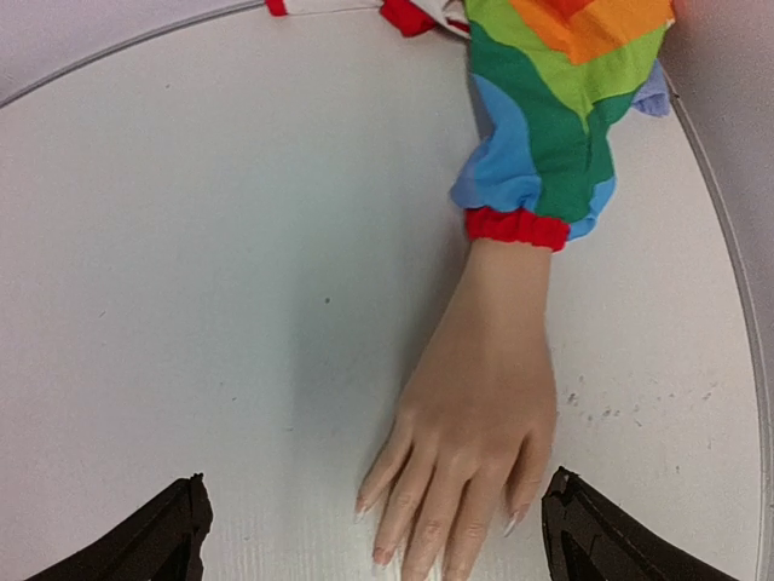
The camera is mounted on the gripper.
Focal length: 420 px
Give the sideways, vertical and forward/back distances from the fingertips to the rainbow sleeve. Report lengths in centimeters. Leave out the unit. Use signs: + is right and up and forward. [12, 12, 21]
